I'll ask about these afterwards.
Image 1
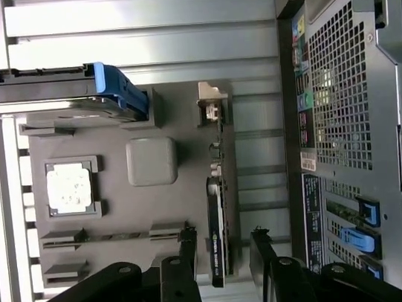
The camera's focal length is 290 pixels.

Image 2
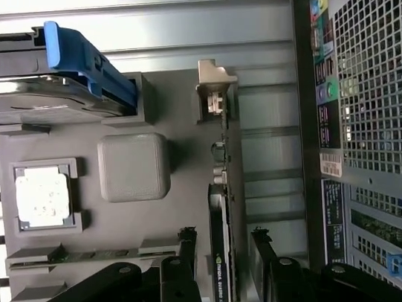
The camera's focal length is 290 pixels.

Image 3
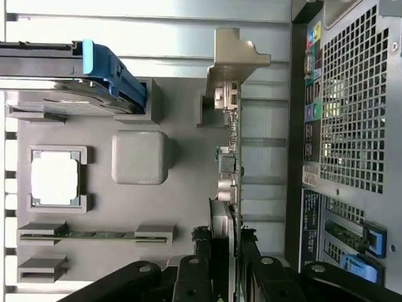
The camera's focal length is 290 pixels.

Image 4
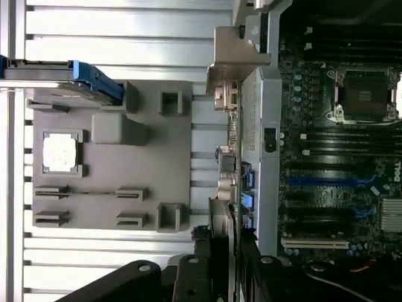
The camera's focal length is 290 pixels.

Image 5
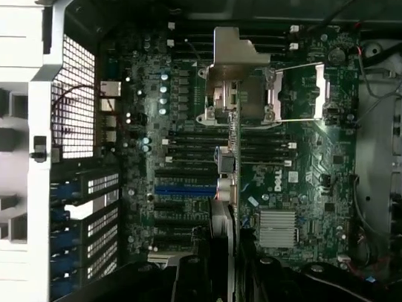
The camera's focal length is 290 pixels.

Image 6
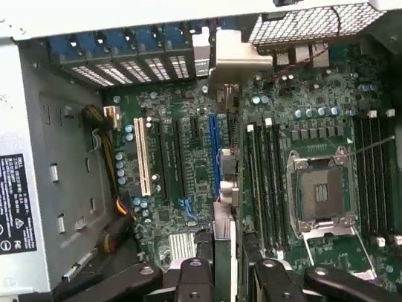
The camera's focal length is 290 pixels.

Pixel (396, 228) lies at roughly 12.9 inches from the camera.
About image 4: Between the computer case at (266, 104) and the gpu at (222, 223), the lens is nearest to the gpu.
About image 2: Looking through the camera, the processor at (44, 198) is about 9.8 inches away.
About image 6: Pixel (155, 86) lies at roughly 13.1 inches from the camera.
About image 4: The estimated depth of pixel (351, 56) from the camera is 15.0 inches.
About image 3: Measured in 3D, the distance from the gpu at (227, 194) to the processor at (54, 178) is 7.9 inches.
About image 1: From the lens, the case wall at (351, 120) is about 7.8 inches away.
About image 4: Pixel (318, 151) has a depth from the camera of 15.1 inches.
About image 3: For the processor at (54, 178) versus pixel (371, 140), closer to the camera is pixel (371, 140).
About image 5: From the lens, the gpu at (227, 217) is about 5.7 inches away.
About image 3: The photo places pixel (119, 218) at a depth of 11.7 inches.
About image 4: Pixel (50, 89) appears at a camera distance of 10.5 inches.
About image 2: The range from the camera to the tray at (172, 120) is 10.4 inches.
